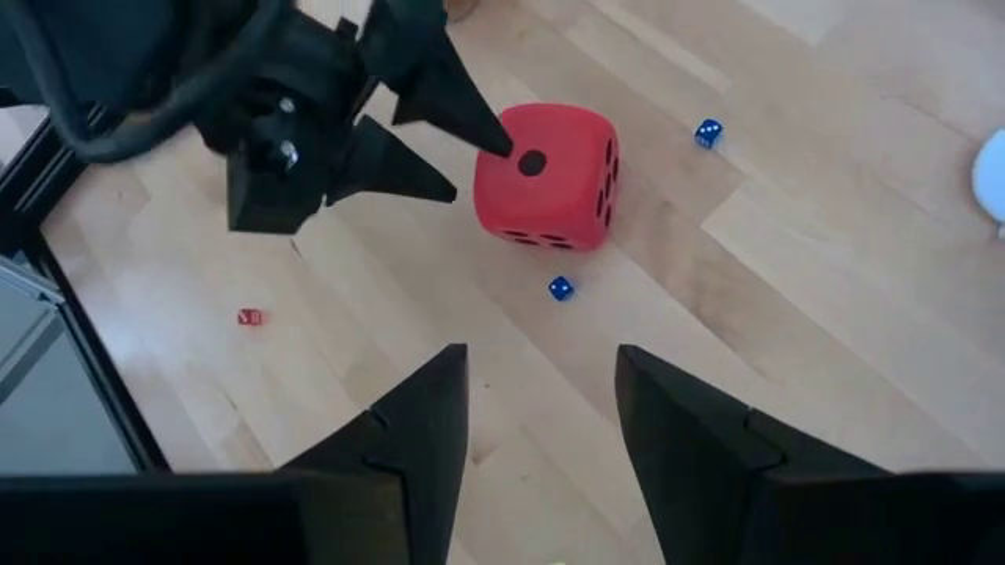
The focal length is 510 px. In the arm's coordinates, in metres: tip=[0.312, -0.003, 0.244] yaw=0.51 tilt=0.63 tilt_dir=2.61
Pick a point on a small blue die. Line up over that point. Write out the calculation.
Small blue die: pixel (710, 131)
Where the gripper would land: (646, 369)
Error right in the image ≈ 0.051 m
Error up in the image ≈ 0.161 m
Image right, in the arm's axes = (cos(yaw), sin(yaw)) = (cos(0.51), sin(0.51)) = (0.873, 0.488)
Image up, in the arm's axes = (-sin(yaw), cos(yaw)) = (-0.488, 0.873)
Move = error right × image right + error up × image up = 0.051 × (0.873, 0.488) + 0.161 × (-0.488, 0.873) = (-0.034, 0.165) m
Goal = tip + move = (0.312, -0.003) + (-0.034, 0.165) = (0.278, 0.162) m
Length of the move = √((-0.034)² + 0.165²) = 0.168 m
Lined up before the move (within 0.02 m)? 0.168 ≥ 0.02, so no
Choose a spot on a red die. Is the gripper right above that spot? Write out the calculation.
Red die: pixel (545, 190)
Where the gripper would land: (646, 369)
Error right in the image ≈ -0.046 m
Error up in the image ≈ 0.104 m
Image right, in the arm's axes = (cos(yaw), sin(yaw)) = (cos(0.51), sin(0.51)) = (0.873, 0.488)
Image up, in the arm's axes = (-sin(yaw), cos(yaw)) = (-0.488, 0.873)
Move = error right × image right + error up × image up = -0.046 × (0.873, 0.488) + 0.104 × (-0.488, 0.873) = (-0.091, 0.068) m
Goal = tip + move = (0.312, -0.003) + (-0.091, 0.068) = (0.221, 0.065) m
Length of the move = √((-0.091)² + 0.068²) = 0.114 m
Lined up (within 0.02 m)? 0.114 ≥ 0.02, so no
